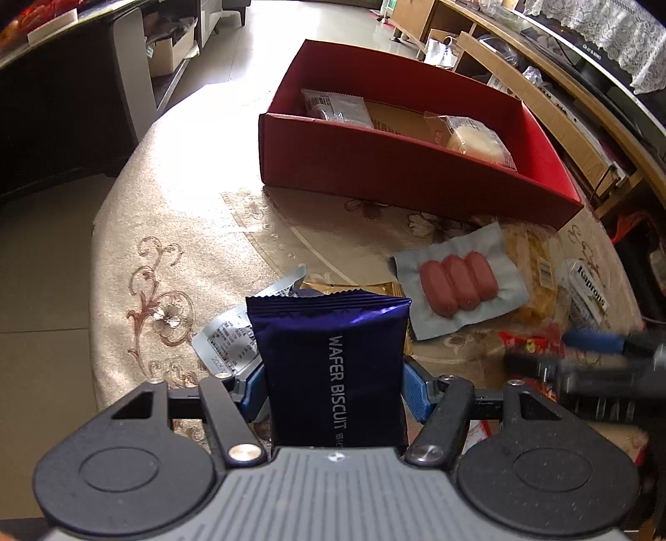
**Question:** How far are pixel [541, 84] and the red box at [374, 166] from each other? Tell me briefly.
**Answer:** Roughly 0.656 m in a straight line.

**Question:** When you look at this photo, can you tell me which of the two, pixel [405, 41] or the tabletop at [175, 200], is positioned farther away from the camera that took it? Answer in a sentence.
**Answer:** It's pixel [405, 41].

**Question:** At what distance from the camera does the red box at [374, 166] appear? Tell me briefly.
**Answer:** Depth: 0.208 m.

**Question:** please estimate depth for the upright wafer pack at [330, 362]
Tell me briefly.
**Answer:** Roughly 0.132 m.

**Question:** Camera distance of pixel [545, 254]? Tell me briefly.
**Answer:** 0.216 m from the camera.

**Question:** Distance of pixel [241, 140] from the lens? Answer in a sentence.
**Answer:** I'd estimate 0.255 m.

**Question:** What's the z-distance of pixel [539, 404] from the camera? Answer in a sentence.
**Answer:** That's 0.074 m.

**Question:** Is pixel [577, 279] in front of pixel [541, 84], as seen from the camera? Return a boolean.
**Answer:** True

